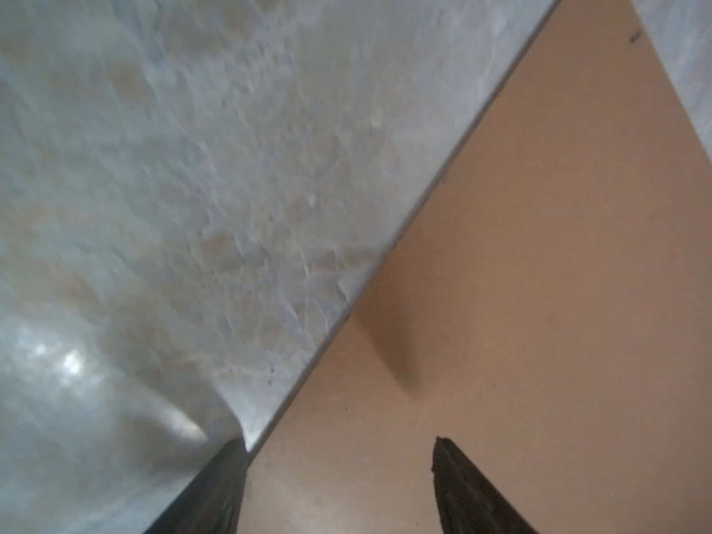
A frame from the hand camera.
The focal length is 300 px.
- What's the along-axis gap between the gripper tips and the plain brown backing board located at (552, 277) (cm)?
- About 5.3 cm
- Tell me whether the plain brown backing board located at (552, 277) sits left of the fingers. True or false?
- False
